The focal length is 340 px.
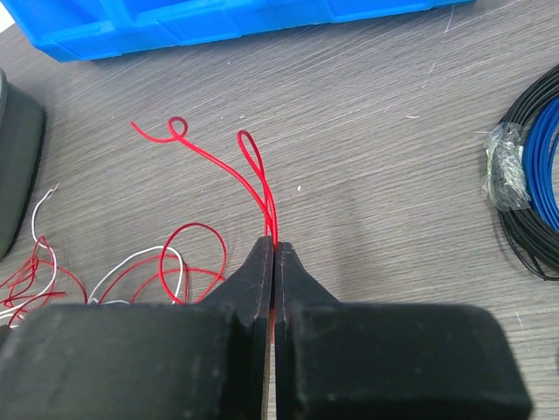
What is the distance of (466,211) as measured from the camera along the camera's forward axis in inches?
8.32

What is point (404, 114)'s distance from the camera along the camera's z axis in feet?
0.80

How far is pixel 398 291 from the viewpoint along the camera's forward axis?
0.22 m

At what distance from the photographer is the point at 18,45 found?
1.700 ft

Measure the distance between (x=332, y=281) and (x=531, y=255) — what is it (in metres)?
0.12

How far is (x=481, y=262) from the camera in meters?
0.20

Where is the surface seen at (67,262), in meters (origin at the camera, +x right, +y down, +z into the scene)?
(-0.223, 0.056, 0.355)

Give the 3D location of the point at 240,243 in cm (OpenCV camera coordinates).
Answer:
(-3.2, 2.7, 27.3)

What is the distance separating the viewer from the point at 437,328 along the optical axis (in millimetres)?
33

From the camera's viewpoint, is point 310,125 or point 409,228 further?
point 310,125

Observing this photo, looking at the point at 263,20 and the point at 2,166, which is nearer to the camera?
the point at 263,20

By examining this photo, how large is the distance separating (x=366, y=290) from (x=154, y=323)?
0.21 metres

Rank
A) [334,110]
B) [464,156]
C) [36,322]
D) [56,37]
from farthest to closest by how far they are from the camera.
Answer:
[56,37] → [334,110] → [464,156] → [36,322]

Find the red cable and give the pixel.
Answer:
(268, 211)

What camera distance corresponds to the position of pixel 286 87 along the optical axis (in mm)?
291

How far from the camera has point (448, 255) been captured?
21.0 cm

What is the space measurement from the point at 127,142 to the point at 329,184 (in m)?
0.23
